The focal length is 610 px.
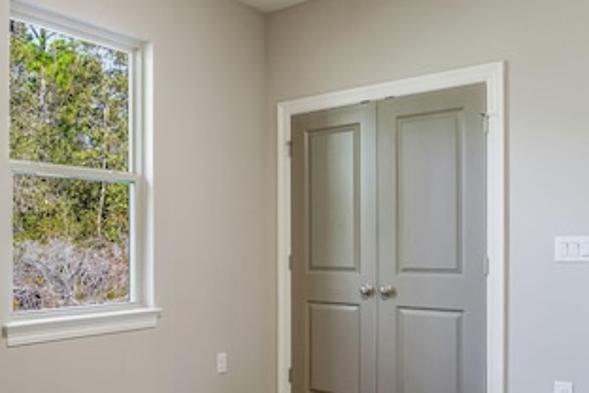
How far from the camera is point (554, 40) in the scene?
11.1ft

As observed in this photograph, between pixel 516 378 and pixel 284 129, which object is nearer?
pixel 516 378

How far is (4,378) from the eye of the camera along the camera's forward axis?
2.51 meters

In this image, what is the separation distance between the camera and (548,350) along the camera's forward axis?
327cm

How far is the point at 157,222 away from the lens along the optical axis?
11.1ft

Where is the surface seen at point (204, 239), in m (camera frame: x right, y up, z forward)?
(-0.56, -0.26, 3.70)

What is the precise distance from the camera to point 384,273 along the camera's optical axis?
3754 millimetres

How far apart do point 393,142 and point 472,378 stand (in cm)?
139

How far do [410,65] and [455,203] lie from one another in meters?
0.84

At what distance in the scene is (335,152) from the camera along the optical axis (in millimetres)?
3992

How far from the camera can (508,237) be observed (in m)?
3.41

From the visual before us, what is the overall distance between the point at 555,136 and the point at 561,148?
64 mm

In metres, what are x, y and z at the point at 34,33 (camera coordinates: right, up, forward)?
(-1.26, 0.80, 2.89)

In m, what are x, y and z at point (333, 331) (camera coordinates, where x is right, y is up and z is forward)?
(0.23, -0.86, 3.93)

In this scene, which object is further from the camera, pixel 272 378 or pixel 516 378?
pixel 272 378

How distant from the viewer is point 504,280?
11.1 ft

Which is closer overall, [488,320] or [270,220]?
[488,320]

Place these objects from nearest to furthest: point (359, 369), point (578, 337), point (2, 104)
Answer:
1. point (2, 104)
2. point (578, 337)
3. point (359, 369)

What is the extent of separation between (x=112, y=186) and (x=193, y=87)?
2.80 feet

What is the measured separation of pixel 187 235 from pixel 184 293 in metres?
0.35

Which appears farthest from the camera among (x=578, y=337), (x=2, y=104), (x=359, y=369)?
(x=359, y=369)

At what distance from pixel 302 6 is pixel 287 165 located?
103 centimetres

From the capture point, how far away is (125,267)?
128 inches
